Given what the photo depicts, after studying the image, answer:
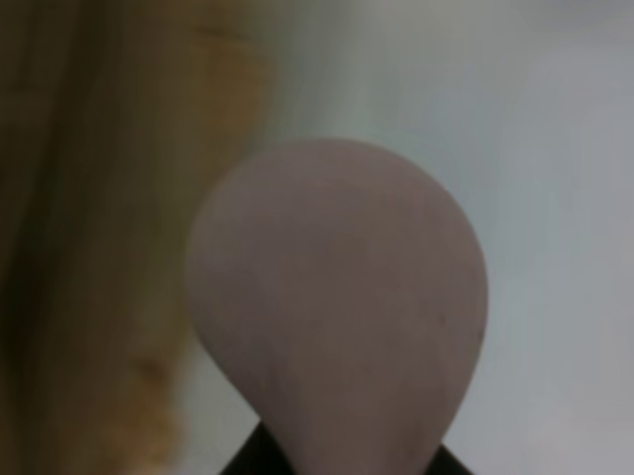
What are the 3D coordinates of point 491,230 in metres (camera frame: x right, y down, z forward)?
(0.088, -0.004, 0.310)

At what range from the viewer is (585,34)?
0.297m

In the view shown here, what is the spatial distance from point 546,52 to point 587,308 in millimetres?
128

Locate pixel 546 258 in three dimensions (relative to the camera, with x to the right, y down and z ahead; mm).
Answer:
(111, 10, 298)

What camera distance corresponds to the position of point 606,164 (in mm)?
289

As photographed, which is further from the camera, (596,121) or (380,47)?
(380,47)

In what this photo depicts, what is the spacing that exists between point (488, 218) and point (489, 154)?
0.108 ft

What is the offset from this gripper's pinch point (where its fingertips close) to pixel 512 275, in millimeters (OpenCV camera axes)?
(95, -11, 184)

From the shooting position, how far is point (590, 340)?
11.28 inches

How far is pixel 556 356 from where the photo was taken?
0.293 meters

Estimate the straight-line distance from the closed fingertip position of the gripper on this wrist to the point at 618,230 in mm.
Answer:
217

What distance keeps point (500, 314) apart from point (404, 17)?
0.171m

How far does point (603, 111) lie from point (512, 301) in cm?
10.1

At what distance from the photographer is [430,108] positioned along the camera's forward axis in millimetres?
329

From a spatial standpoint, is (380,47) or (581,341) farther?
(380,47)

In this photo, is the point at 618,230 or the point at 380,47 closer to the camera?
the point at 618,230

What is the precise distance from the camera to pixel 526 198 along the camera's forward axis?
0.997 ft

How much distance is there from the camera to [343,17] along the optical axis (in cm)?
35.3

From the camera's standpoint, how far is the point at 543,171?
0.301 meters

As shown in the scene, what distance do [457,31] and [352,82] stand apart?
63mm

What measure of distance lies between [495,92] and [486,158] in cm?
3.5

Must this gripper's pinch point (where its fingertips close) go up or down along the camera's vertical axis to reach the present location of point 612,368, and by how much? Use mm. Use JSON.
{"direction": "down", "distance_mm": 30}

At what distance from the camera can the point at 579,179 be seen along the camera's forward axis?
0.294 m

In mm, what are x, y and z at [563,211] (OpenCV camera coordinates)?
(119, -13, 296)
